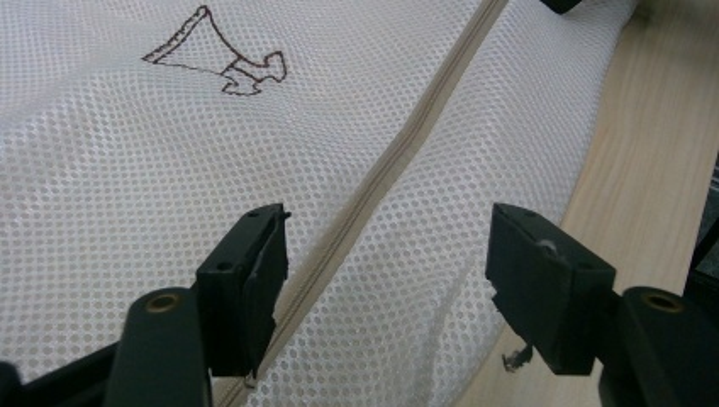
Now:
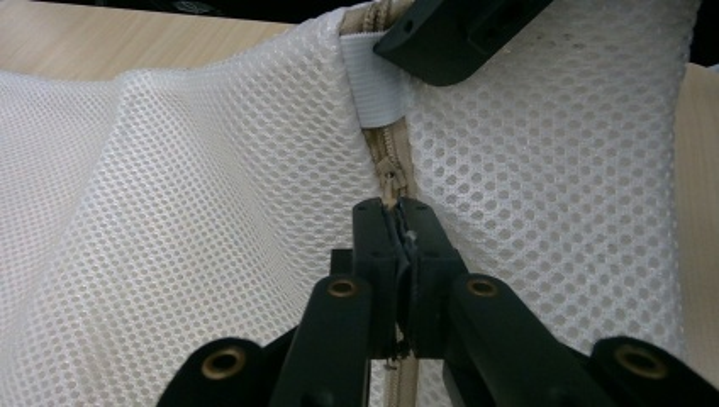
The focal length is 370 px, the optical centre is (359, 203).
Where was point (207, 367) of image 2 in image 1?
on the gripper
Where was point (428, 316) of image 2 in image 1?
on the gripper
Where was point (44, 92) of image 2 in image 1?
out of view
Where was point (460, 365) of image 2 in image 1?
on the gripper
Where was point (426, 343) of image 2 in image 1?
on the gripper
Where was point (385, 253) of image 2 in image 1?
on the gripper
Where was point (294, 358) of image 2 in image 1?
on the gripper
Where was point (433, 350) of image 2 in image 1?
on the gripper
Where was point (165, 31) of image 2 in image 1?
out of view
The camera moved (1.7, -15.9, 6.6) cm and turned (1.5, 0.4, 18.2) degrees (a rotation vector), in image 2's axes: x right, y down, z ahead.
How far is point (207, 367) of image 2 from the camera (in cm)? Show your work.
In image 1: it moves with the camera, so can't triangulate
Depth by eye ≈ 5.2 cm
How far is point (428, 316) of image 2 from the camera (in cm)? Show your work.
In image 1: it moves with the camera, so can't triangulate
Depth by eye ≈ 7.4 cm
